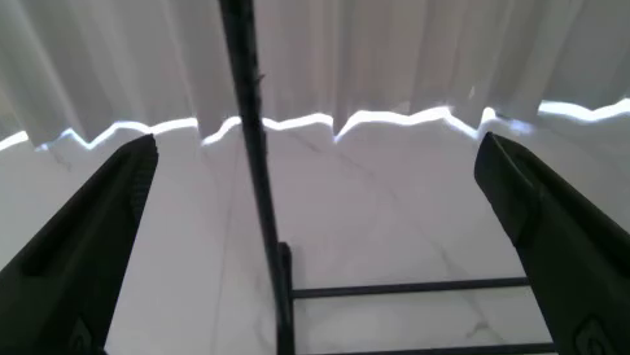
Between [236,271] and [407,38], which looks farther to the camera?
[407,38]

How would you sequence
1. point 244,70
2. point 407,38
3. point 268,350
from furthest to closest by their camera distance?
1. point 407,38
2. point 268,350
3. point 244,70

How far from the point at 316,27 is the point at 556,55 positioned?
0.655m

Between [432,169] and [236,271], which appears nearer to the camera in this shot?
[236,271]

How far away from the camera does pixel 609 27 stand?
1163mm

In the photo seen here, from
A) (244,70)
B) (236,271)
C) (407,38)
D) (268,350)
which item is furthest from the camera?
(407,38)

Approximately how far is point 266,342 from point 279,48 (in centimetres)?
78.0

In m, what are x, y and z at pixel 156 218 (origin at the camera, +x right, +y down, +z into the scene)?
(-0.429, 0.111, 1.114)

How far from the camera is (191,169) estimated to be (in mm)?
1249

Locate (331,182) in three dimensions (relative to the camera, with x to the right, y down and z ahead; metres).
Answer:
(0.047, 0.012, 1.200)

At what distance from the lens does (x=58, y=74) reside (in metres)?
1.161

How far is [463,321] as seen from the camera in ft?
2.975

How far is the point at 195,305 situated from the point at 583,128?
1.259 meters

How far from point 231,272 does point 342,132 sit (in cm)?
58.3

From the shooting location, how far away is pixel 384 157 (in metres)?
1.270

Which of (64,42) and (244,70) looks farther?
(64,42)

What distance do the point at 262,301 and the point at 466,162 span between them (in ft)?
2.256

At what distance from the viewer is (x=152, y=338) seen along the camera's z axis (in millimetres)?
884

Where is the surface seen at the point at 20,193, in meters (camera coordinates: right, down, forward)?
(-0.884, 0.050, 1.188)

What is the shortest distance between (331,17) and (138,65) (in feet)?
1.930

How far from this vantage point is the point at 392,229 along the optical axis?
1080mm

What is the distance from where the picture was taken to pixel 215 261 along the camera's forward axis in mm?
1020

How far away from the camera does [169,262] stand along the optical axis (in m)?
1.020
